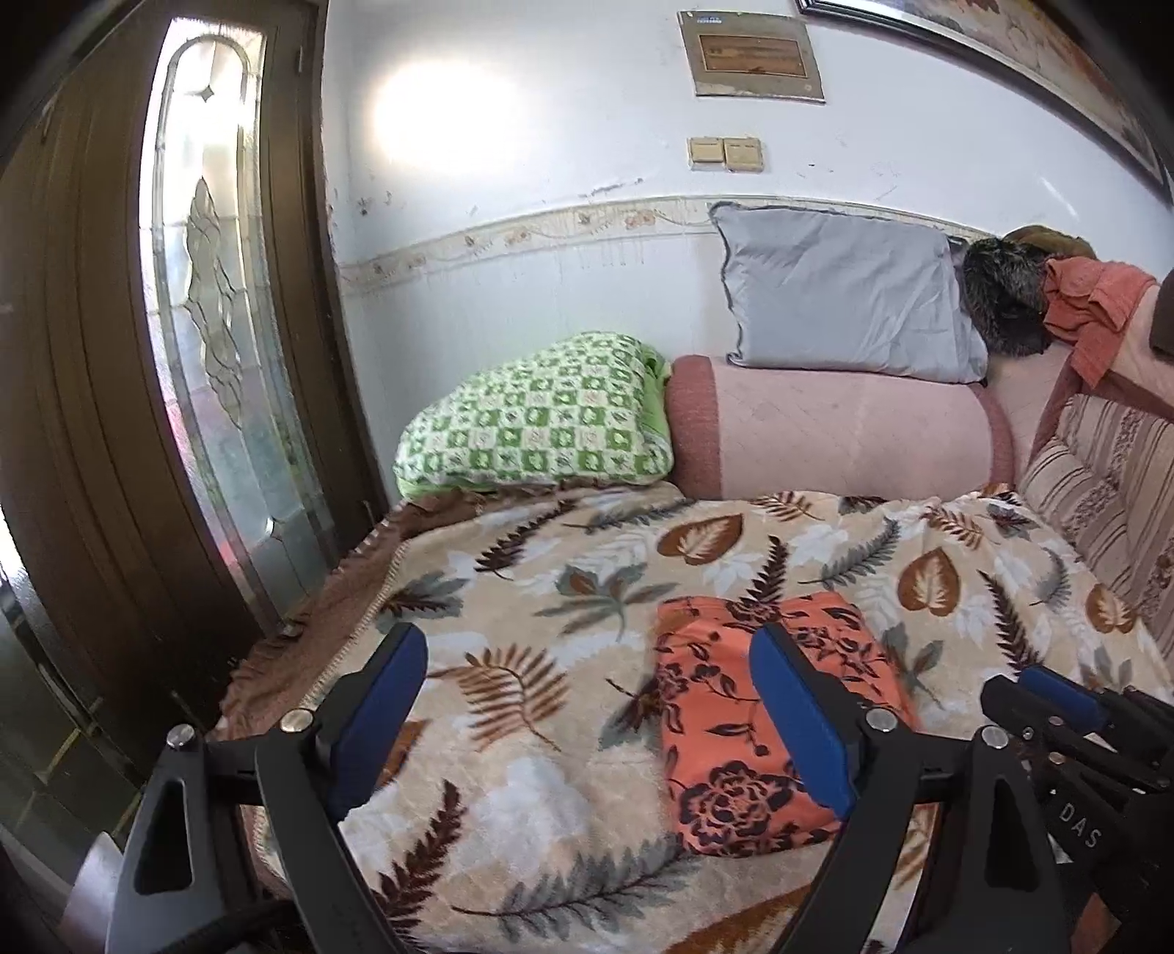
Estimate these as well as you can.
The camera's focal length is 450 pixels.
Which side of the frame should the arm head for if it wants to touch the grey pillow @ x=821, y=289: left or right?
=> Right
Suppose the planner mirrors the frame horizontally. Which side, right or left, holds the grey pillow @ x=821, y=289?
=> Left
